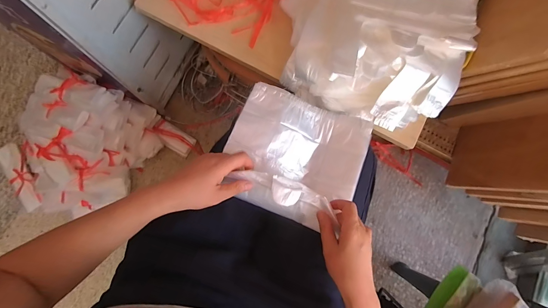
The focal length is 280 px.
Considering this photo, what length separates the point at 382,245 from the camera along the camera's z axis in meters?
0.889

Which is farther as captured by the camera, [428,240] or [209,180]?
[428,240]

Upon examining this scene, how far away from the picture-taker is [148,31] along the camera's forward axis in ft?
2.408

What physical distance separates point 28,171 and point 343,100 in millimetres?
968

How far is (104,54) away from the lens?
0.628 m

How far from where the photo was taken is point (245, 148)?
0.471 metres

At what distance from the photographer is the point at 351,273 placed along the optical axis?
36.6cm

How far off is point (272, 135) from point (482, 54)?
19.89 inches

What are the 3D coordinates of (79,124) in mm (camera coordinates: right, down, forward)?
(-540, -82, 784)

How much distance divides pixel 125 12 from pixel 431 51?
64.1 centimetres

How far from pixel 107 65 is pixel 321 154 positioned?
539 mm

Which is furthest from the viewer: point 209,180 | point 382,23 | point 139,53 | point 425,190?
point 425,190

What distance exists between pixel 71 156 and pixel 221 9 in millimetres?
610

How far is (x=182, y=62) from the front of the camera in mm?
949

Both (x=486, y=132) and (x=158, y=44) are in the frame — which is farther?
(x=158, y=44)

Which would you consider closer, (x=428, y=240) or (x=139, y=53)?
(x=139, y=53)

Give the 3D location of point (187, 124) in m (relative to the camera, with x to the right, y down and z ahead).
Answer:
(-0.294, -0.100, 0.951)

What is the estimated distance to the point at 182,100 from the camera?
96.0 cm

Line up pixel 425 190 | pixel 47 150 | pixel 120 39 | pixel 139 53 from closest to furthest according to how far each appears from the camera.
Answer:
pixel 120 39
pixel 139 53
pixel 47 150
pixel 425 190

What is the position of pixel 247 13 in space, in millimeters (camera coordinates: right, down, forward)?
(-57, -303, 601)

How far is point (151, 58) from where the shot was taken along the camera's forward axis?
801 mm

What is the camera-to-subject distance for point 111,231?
0.370m

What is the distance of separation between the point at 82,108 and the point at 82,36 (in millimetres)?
276
